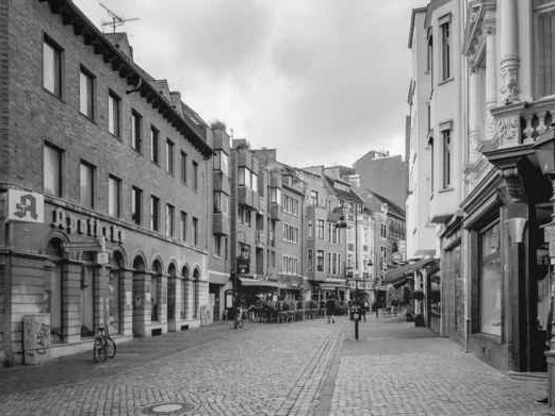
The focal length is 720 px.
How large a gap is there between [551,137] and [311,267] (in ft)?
217

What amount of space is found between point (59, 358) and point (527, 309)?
13.0 m

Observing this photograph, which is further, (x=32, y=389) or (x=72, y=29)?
(x=72, y=29)

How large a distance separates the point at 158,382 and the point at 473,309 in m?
8.33

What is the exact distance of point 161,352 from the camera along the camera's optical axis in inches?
848

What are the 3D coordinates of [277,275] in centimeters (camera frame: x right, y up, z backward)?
(0, -591, -6353)

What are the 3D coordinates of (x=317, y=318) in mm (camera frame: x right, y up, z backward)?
(2911, -7967, -51853)

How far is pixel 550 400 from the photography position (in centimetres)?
835

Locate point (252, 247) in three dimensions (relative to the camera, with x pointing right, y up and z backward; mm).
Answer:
(-1926, -3099, -56736)

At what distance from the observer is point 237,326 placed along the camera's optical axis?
36.1 meters

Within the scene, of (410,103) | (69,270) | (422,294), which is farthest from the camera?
(410,103)

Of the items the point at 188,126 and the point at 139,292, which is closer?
the point at 139,292

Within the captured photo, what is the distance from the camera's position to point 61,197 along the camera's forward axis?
2147 cm

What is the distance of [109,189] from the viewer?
2608 centimetres

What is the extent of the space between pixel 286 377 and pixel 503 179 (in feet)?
19.2

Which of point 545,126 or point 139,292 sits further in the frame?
point 139,292

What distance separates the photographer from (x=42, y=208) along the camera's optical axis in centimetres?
1908

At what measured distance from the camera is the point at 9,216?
17710 mm

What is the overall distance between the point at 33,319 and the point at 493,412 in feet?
40.6

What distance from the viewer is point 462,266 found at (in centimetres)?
2019

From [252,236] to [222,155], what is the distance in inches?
450

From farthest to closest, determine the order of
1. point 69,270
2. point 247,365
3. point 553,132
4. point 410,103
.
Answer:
point 410,103 → point 69,270 → point 247,365 → point 553,132

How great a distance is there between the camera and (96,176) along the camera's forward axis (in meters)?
24.4
